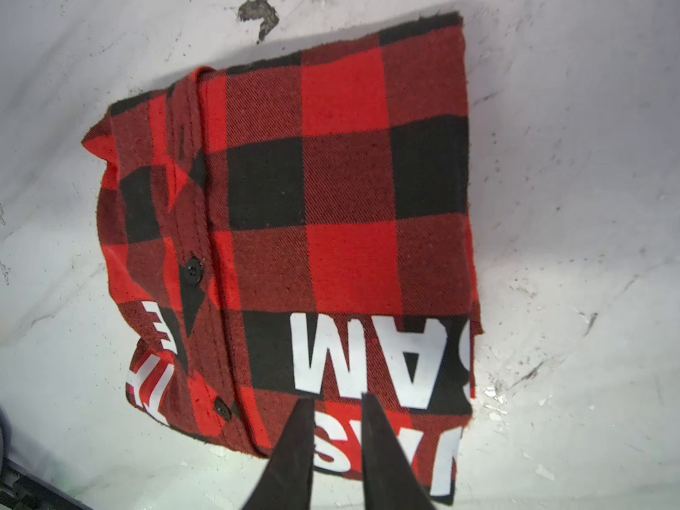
Input: For my depth test, please say which of the spot at pixel (164, 408) and the spot at pixel (105, 439) is the farther object. Answer in a sentence.
Output: Of the two, the spot at pixel (164, 408) and the spot at pixel (105, 439), the farther is the spot at pixel (105, 439).
Input: how far away is the spot at pixel (43, 103) from the camera in this shot
Answer in a sentence.
Output: The camera is separated from the spot at pixel (43, 103) by 0.261 m.
Input: What's the depth of the spot at pixel (587, 275) in this frame? Answer in a sentence.
Output: The distance from the camera to the spot at pixel (587, 275) comes out to 0.145 m.
Input: How far into the scene is the spot at pixel (277, 318), counting from the camera? Answer in a sentence.
Output: The spot at pixel (277, 318) is at a depth of 0.143 m.
Input: How far away does the spot at pixel (630, 167) sit from the point where this was shot? Answer in a sentence.
Output: The spot at pixel (630, 167) appears at a camera distance of 0.135 m.
Input: How far is the spot at pixel (470, 363) from where the picture was taken? Answer in a sentence.
Output: The photo places the spot at pixel (470, 363) at a depth of 0.120 m.
Input: The spot at pixel (630, 167) from the spot at pixel (470, 363), distance? Answer in a sentence.
Output: From the spot at pixel (630, 167) to the spot at pixel (470, 363) it is 0.115 m.
